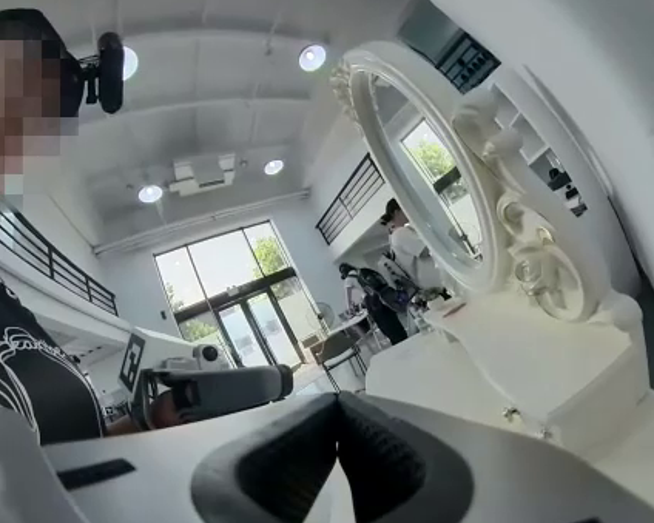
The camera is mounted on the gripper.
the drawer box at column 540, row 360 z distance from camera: 0.21 m
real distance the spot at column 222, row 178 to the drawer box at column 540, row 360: 5.98 m
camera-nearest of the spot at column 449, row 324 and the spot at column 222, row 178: the spot at column 449, row 324
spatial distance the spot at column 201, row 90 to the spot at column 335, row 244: 4.78 m
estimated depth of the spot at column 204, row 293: 5.29 m
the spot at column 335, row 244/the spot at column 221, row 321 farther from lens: the spot at column 335, row 244
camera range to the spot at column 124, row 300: 4.27 m
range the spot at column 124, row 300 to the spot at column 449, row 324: 6.15 m
